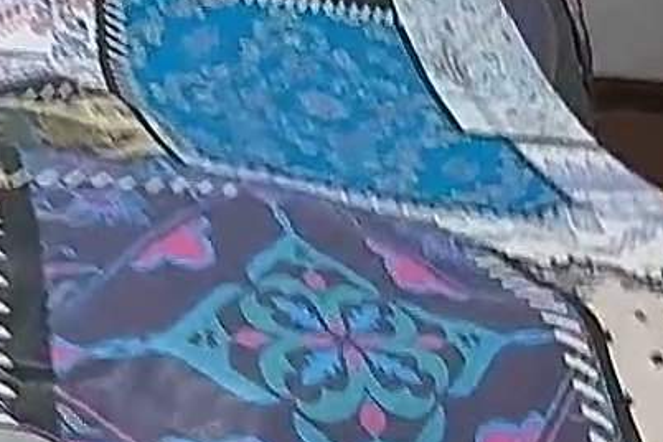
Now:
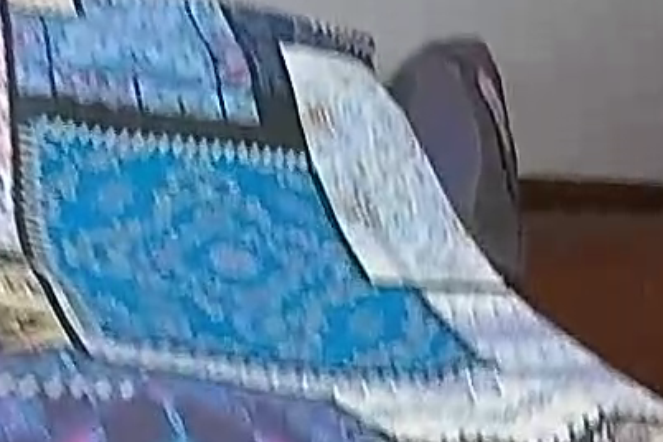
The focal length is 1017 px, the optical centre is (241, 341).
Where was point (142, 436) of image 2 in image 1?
[249, 230]
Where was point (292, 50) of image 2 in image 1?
out of view
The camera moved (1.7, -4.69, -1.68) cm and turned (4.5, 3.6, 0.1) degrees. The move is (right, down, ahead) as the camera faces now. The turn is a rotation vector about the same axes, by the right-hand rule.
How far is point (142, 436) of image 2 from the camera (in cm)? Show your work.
Same point in image 1: (249, 230)
Lens distortion: small
Without the rotation = (249, 230) rotated by (-4.5, -3.6, -0.1) degrees = (185, 310)
Parallax in y = 310 - 436 = -126 px
Pixels from centre = 310 - 341 = -31 px
Depth = (focal length · move down - pixels from centre · move ahead) / parallax = (1017 · (-4.69) - (-31) · (-1.68)) / (-126) = (-4769.73 - 52.08) / (-126) = -4821.81 / (-126) = 38.3 cm
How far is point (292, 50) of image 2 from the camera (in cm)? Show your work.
Same point in image 1: out of view, so can't triangulate
Depth by eye ≈ 83.6 cm
